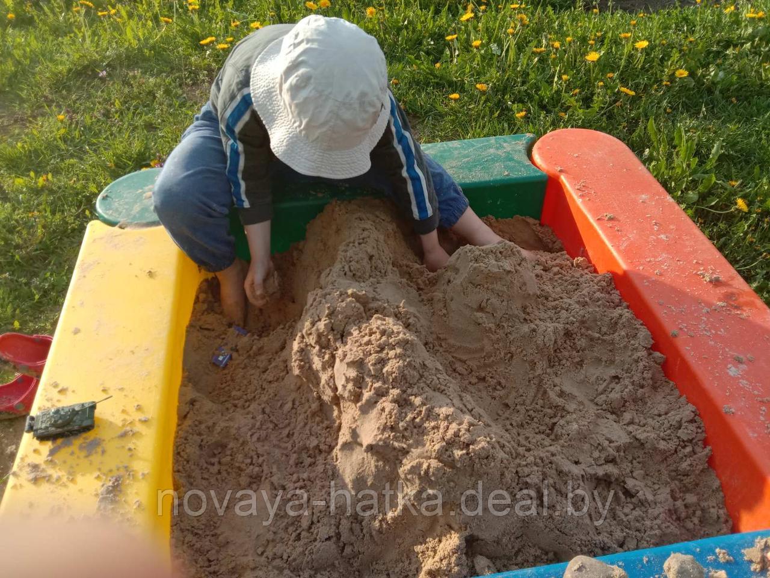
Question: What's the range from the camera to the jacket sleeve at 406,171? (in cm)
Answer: I'd estimate 158.5 centimetres.

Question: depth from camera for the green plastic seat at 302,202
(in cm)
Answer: Maybe 165.0 centimetres.

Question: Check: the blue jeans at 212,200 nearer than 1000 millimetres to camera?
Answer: no

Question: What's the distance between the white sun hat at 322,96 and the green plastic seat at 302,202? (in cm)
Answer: Just about 32.9 centimetres.

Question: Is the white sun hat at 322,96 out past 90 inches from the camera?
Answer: no

